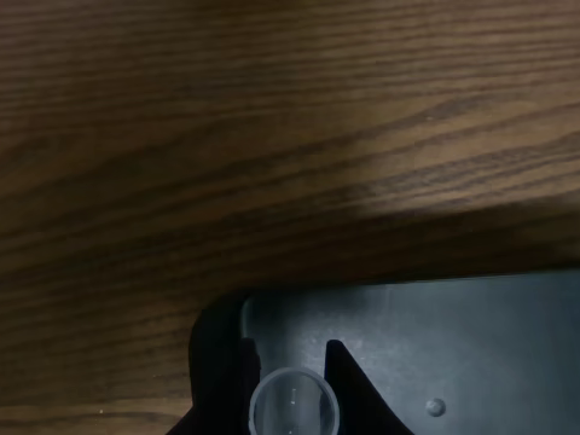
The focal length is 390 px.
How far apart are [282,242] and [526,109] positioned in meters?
0.120

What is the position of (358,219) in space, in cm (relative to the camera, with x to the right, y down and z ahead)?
(3.0, 0.1, 17.0)

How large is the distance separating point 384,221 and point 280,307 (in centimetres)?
5.8

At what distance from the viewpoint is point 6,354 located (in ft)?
0.579

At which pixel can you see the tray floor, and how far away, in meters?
(480, 352), 0.167 meters

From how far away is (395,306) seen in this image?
0.167 metres

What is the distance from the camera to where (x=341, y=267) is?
0.170m

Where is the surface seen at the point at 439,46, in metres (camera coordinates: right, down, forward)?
(0.064, -0.074, 0.168)

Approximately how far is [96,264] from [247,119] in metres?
0.093

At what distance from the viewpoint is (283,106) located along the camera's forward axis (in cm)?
17.0

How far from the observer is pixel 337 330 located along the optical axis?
0.168 meters

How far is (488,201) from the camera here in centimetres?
16.8

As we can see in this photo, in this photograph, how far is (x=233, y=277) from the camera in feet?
0.564

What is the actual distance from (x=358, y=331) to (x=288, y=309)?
3.1cm

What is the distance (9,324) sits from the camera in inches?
6.93

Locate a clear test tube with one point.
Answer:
[295,405]
